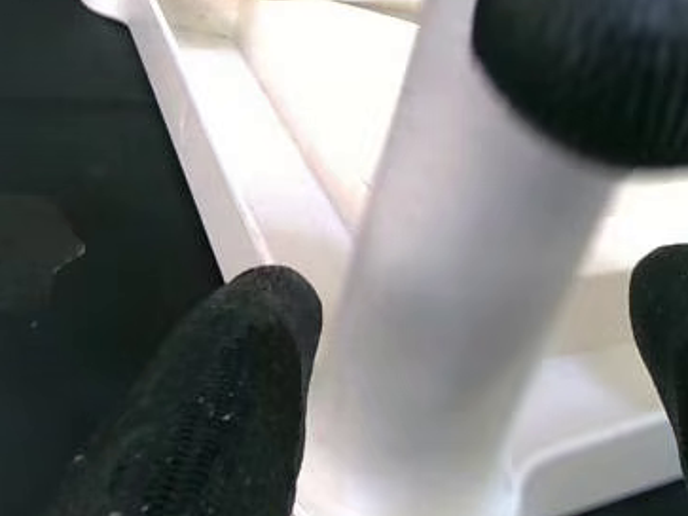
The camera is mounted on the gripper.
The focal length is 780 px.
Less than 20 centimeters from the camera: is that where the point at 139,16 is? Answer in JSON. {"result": false}
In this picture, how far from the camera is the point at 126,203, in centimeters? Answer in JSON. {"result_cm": 26.1}
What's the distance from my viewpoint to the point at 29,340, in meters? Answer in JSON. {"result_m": 0.210}
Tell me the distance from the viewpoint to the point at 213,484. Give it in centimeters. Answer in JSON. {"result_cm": 6.4}
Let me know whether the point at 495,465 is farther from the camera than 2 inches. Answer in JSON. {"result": true}
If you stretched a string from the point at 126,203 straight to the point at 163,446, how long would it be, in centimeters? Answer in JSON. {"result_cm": 20.7}
